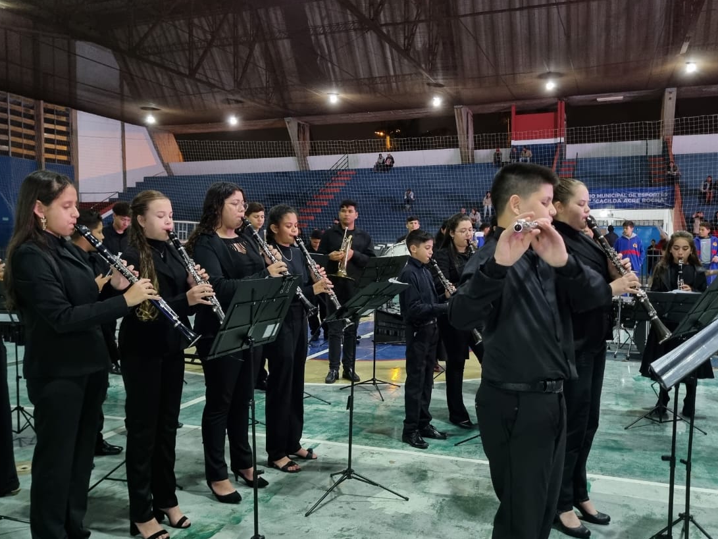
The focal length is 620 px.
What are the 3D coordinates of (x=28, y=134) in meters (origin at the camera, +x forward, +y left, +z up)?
(19.32, 10.28, 4.20)

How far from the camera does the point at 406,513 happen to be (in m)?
3.81

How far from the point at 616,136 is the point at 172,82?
15133 millimetres

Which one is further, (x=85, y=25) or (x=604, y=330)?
(x=85, y=25)

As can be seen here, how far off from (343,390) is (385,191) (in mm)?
15737

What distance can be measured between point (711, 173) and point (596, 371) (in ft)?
59.5

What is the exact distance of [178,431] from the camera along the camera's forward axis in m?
5.45

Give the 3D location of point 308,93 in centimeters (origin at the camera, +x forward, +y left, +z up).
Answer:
(2114, 172, 600)

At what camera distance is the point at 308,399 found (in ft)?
21.2

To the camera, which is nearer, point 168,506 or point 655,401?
point 168,506

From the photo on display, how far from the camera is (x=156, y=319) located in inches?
131

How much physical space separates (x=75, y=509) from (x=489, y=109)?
68.6 ft

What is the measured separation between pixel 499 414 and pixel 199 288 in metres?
1.81

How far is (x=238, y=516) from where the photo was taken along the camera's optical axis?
374 cm

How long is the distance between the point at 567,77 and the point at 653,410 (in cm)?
1544

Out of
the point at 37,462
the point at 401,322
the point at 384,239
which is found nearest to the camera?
the point at 37,462

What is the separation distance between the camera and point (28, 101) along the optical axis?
1936 centimetres

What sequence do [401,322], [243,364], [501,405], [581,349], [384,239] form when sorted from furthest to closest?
1. [384,239]
2. [401,322]
3. [243,364]
4. [581,349]
5. [501,405]

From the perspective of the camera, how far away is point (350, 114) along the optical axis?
23.3 m

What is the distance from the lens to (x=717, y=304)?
4459 millimetres

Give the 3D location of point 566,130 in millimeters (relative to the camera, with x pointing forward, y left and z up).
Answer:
(21178, -7070, 4732)

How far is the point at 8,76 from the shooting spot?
686 inches

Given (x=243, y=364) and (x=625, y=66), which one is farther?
(x=625, y=66)
